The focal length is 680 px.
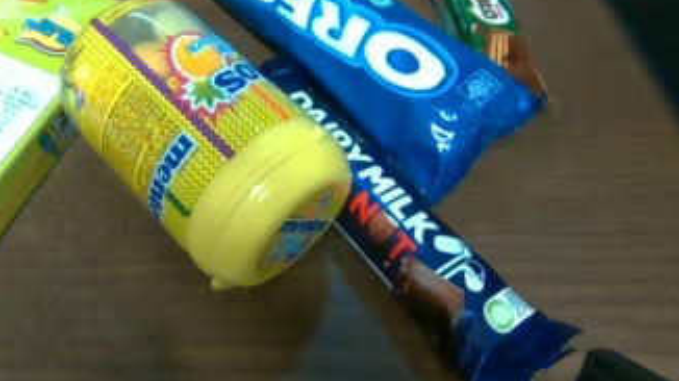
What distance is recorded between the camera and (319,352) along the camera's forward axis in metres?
0.215

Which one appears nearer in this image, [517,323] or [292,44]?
[517,323]

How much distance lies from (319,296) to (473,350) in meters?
0.051

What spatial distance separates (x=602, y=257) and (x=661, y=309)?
2.4cm

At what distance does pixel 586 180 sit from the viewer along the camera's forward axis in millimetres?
272

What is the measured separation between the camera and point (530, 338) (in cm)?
20.5

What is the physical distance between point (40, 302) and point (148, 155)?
0.063 metres

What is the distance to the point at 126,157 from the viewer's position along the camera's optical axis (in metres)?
0.195

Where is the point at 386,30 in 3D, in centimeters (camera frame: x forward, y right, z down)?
(24.5, 1.6, -5.8)

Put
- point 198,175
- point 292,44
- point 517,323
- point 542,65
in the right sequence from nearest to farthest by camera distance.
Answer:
point 198,175, point 517,323, point 292,44, point 542,65

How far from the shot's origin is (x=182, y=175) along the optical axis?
0.607 ft

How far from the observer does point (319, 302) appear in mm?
224

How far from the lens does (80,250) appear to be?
218mm

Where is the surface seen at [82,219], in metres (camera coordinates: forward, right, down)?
(0.225, -0.089, 0.010)

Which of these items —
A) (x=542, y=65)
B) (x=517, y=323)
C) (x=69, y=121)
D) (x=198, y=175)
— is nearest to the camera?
(x=198, y=175)

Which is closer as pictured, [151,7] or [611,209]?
[151,7]

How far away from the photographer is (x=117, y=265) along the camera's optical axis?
0.218m

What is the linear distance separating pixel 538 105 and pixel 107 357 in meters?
0.173

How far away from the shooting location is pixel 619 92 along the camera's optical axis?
30.1 cm

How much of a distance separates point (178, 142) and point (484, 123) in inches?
4.17

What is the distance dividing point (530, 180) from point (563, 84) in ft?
0.187

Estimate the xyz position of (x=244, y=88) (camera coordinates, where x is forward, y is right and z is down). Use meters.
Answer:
(0.196, -0.028, -0.030)

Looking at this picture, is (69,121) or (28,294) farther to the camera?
(69,121)
